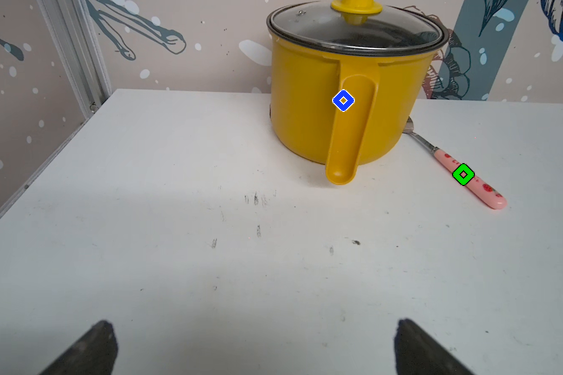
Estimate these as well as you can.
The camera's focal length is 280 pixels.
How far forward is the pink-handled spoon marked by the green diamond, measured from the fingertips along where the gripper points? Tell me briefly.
Roughly 20 cm.
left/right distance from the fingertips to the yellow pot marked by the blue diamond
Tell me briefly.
7 cm to the right, approximately.
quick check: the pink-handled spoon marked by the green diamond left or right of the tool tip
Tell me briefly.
Should be right.
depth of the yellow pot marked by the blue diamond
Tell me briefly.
Depth: 22 cm.
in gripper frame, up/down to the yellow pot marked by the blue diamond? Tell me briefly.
A correction of 3 cm up.
